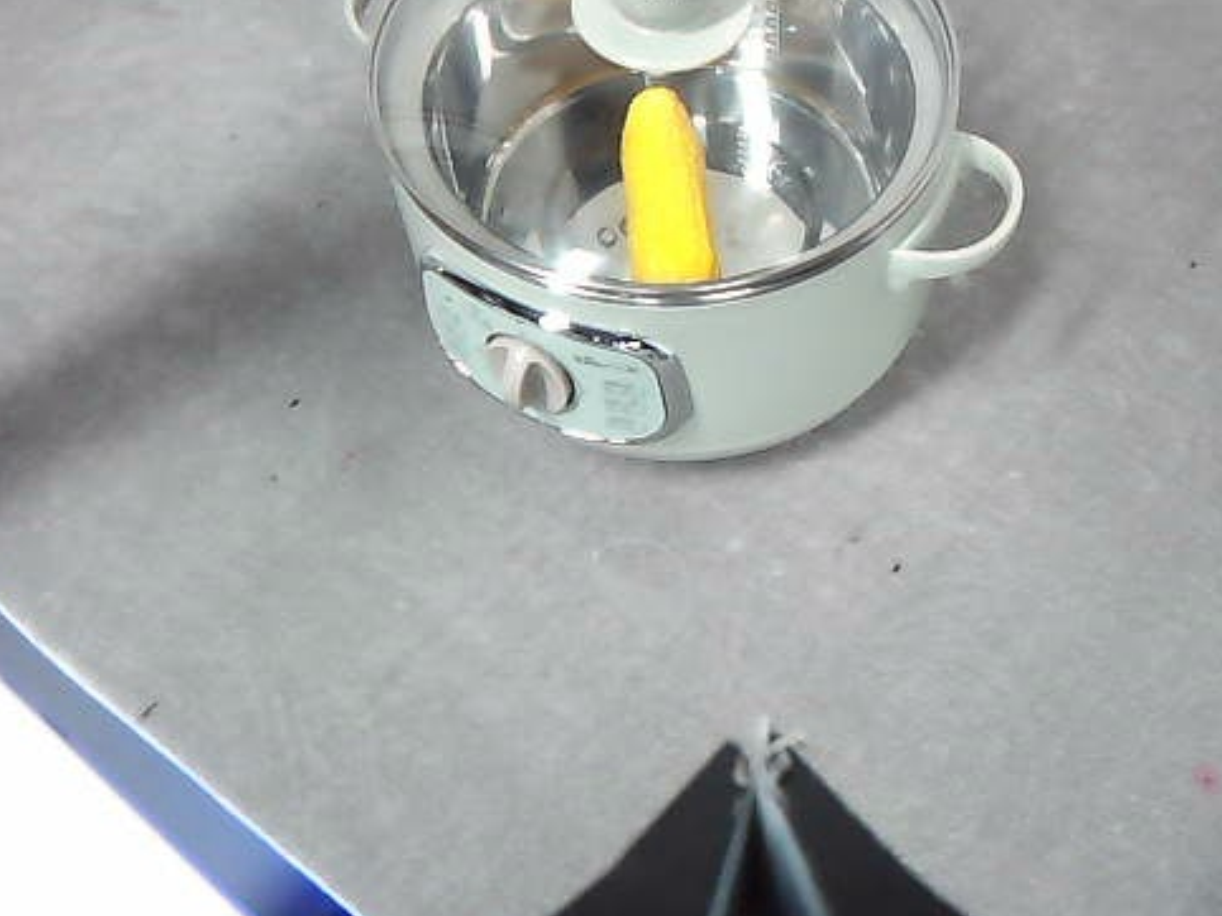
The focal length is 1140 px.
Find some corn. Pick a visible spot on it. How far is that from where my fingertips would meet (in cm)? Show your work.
Where the fingertips would meet: at (765, 768), depth ≈ 13.4 cm
Corn: at (666, 185), depth ≈ 51.3 cm
Forward = object depth - fingertip depth = 51.3 - 13.4 = 37.9 cm
Right of the fingertips ≈ -4.5 cm
Down from the fingertips ≈ -18.9 cm
Straight-line distance = √(forward² + right² + down²) = √(37.9² + (-4.5)² + (-18.9)²) = 42.6 cm
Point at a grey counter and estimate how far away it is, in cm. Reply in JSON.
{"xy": [1152, 580], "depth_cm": 52.2}
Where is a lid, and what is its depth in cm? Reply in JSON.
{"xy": [798, 59], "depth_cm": 53.6}
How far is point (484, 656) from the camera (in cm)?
50.2
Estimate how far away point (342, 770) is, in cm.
47.8
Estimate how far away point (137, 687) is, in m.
0.491
